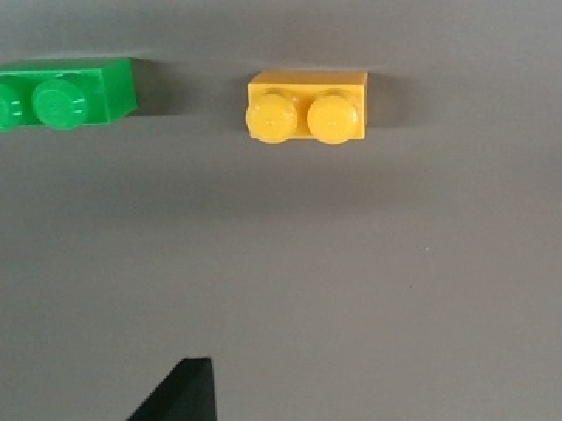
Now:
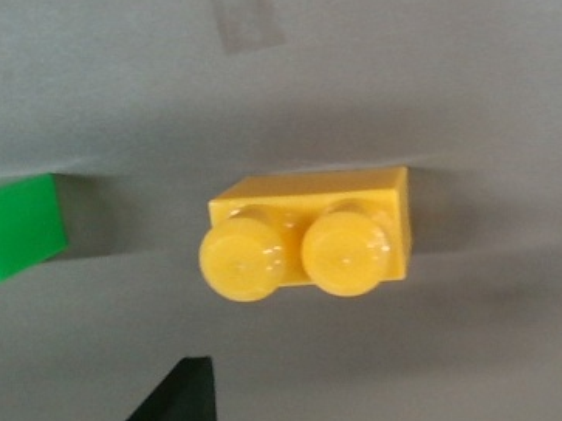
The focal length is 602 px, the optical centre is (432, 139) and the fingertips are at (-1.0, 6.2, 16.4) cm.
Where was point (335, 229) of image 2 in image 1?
[327, 105]
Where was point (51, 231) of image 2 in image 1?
[129, 96]
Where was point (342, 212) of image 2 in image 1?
[332, 96]
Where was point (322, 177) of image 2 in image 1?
[314, 74]
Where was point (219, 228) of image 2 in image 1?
[255, 99]
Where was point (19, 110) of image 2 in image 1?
[108, 13]
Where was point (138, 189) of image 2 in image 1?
[188, 73]
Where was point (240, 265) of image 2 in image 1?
[272, 121]
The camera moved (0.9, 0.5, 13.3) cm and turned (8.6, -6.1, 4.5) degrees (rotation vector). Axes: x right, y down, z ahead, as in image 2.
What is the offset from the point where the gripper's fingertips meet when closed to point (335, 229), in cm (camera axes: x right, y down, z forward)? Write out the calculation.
In image 1: (327, 105)
Lens distortion: small
Corrected for the turn = (327, 105) rotated by (-8.6, 6.1, -4.5) degrees = (393, 201)
Disparity in x = 393 - 335 = 58 px
Pixels from centre = 393 - 432 = -39 px
Depth = (focal length × move right - pixels from centre × move ahead) / disparity = (602 × 0.9 - (-39) × 13.3) / 58 = (541.8 - (-518.7)) / 58 = 1060.5 / 58 = 18.3 cm
Right of the camera = (x - centre x) × depth / focal length = (335 - 432) × 18.3 / 602 = -2.9 cm
Down from the camera = (y - centre y) × depth / focal length = (229 - 139) × 18.3 / 602 = 2.7 cm
From the fingertips = (right, down, depth) - fingertips = (-2.9, 2.7, 18.3) - (-1.0, 6.2, 16.4) = (-1.9, -3.5, 1.9) cm
Would closing now pinch that exact spot? no
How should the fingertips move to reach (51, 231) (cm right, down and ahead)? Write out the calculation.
In image 1: (129, 96)
Lens distortion: small
Corrected for the turn = (129, 96) rotated by (-8.6, 6.1, -4.5) degrees = (206, 207)
Disparity in x = 206 - 51 = 155 px
Pixels from centre = 206 - 432 = -226 px
Depth = (focal length × move right - pixels from centre × move ahead) / disparity = (602 × 0.9 - (-226) × 13.3) / 155 = (541.8 - (-3005.8)) / 155 = 3547.6 / 155 = 22.9 cm
Right of the camera = (x - centre x) × depth / focal length = (51 - 432) × 22.9 / 602 = -14.5 cm
Down from the camera = (y - centre y) × depth / focal length = (231 - 139) × 22.9 / 602 = 3.5 cm
From the fingertips = (right, down, depth) - fingertips = (-14.5, 3.5, 22.9) - (-1.0, 6.2, 16.4) = (-13.5, -2.7, 6.5) cm
Would closing now pinch that exact spot? no
